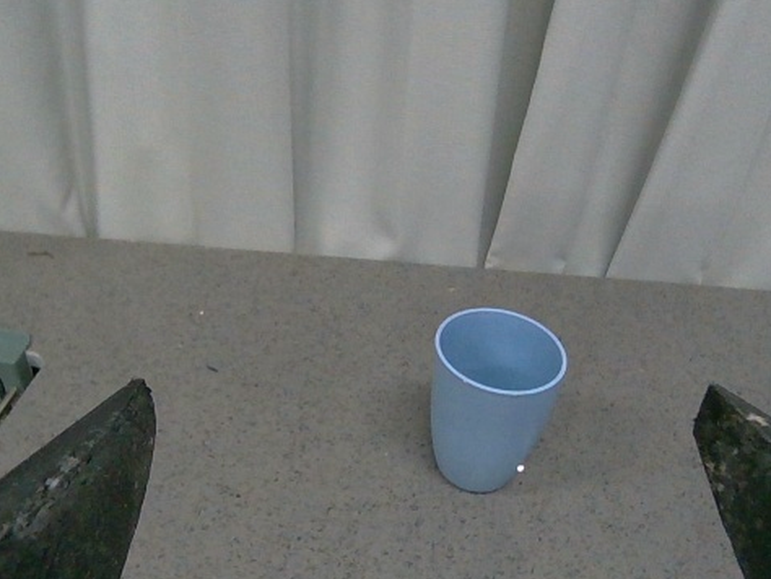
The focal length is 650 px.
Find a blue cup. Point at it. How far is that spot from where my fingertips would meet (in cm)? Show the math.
Where the fingertips would meet: at (425, 404), depth ≈ 10.2 cm
Blue cup: at (500, 366), depth ≈ 43.8 cm
Forward = object depth − fingertip depth = 43.8 − 10.2 = 33.6 cm
Right of the fingertips ≈ 8.4 cm
Down from the fingertips ≈ 3.5 cm
Total distance = √(forward² + right² + down²) = √(33.6² + 8.4² + 3.5²) = 34.8 cm
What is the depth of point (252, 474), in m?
0.427
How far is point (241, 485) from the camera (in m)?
0.419
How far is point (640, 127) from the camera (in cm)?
58.5
